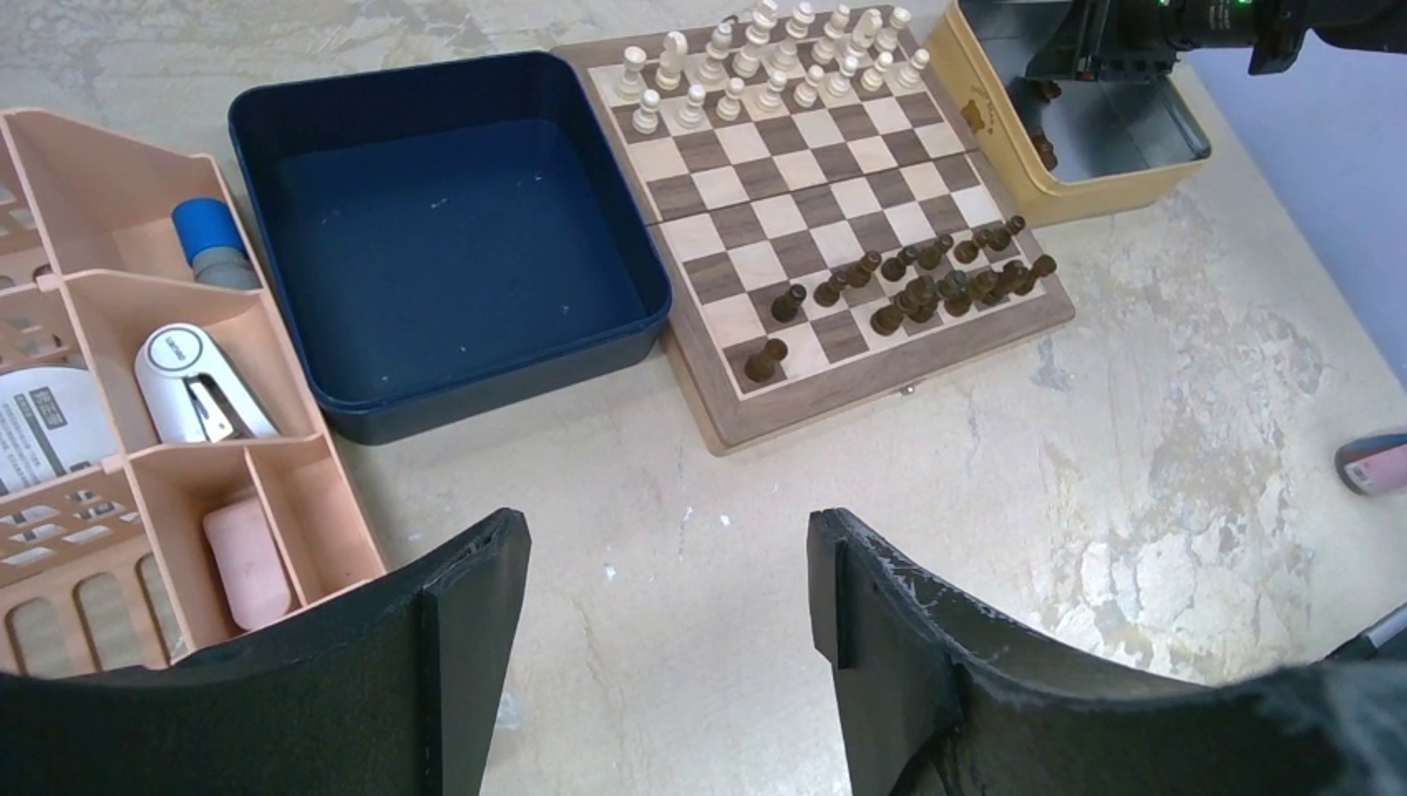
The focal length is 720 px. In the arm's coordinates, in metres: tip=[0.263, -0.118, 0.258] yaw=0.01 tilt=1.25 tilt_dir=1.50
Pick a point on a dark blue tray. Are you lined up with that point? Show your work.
Dark blue tray: pixel (472, 282)
Spot straight below the gripper: (578, 636)
Offset right in the picture ≈ -0.077 m
Offset up in the picture ≈ 0.193 m
Picture right, in the arm's axes = (cos(yaw), sin(yaw)) = (cos(0.01), sin(0.01)) = (1.000, 0.010)
Picture up, in the arm's axes = (-sin(yaw), cos(yaw)) = (-0.010, 1.000)
Move = offset right × picture right + offset up × picture up = -0.077 × (1.000, 0.010) + 0.193 × (-0.010, 1.000) = (-0.079, 0.192) m
Target = tip + move = (0.263, -0.118) + (-0.079, 0.192) = (0.184, 0.074) m
Length of the move = √((-0.079)² + 0.192²) = 0.208 m
Lined up (within 0.02 m)? 0.208 ≥ 0.02, so no
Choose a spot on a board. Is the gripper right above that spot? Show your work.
Board: pixel (778, 191)
Spot straight below the gripper: (578, 636)
Offset right in the picture ≈ 0.106 m
Offset up in the picture ≈ 0.277 m
Picture right, in the arm's axes = (cos(yaw), sin(yaw)) = (cos(0.01), sin(0.01)) = (1.000, 0.010)
Picture up, in the arm's axes = (-sin(yaw), cos(yaw)) = (-0.010, 1.000)
Move = offset right × picture right + offset up × picture up = 0.106 × (1.000, 0.010) + 0.277 × (-0.010, 1.000) = (0.103, 0.278) m
Target = tip + move = (0.263, -0.118) + (0.103, 0.278) = (0.366, 0.160) m
Length of the move = √(0.103² + 0.278²) = 0.296 m
Lined up (within 0.02 m)? 0.296 ≥ 0.02, so no
